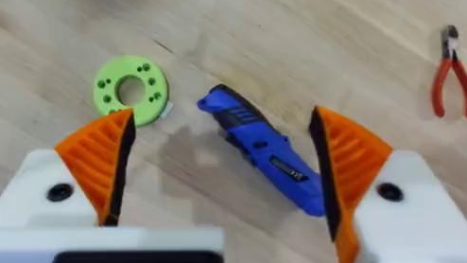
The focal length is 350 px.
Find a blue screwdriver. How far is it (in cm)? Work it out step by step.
Position in the image: (265, 153)
Opposite edges: (254, 165), (284, 134)
Size in pixels = √((284 − 254)² + (165 − 134)²) = 43 px
Actual size ≈ 5.3 cm
Depth = focal length × actual size ÷ size in pixels = 350 × 5.3 ÷ 43 = 43.1 cm
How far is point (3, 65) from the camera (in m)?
0.431
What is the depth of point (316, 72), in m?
0.473
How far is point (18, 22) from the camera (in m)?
0.438
